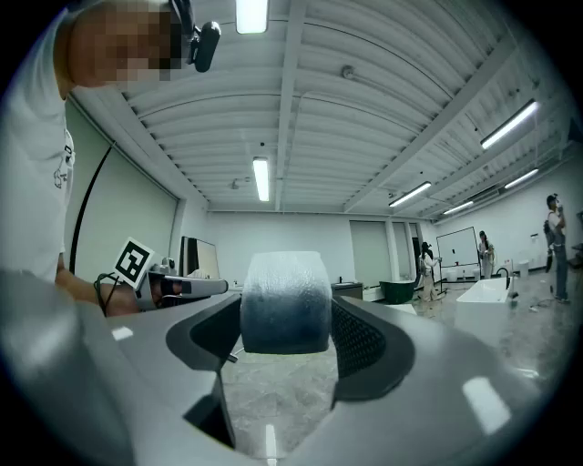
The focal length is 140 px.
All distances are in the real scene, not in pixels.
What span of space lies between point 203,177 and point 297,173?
0.864 meters

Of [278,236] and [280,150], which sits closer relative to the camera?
[280,150]

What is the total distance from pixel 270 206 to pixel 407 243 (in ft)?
7.315

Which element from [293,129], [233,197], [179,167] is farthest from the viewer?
[233,197]

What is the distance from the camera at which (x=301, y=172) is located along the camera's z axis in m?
1.128

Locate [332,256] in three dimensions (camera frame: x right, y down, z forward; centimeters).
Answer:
(53.4, 30.1, 181.9)

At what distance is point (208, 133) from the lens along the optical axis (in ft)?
2.139

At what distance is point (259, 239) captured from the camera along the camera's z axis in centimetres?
172.2

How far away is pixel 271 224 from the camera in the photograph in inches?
69.85

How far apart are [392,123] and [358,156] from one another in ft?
1.132

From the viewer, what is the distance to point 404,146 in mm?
731

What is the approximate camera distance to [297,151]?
88.7cm

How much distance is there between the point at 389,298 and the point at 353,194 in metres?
1.588

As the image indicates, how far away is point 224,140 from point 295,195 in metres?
0.942

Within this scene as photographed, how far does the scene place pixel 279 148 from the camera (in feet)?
2.495

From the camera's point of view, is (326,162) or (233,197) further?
(233,197)

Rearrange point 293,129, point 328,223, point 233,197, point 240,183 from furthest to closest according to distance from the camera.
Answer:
point 328,223
point 233,197
point 240,183
point 293,129

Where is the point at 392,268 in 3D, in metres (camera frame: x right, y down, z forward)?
(1.567, 0.550, 1.862)

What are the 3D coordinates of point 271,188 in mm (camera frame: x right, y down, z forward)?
(-227, -473, 1382)

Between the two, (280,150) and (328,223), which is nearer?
(280,150)

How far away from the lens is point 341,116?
602 mm

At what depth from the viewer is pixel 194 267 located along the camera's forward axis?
117.4 cm

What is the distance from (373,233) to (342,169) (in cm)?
135.8
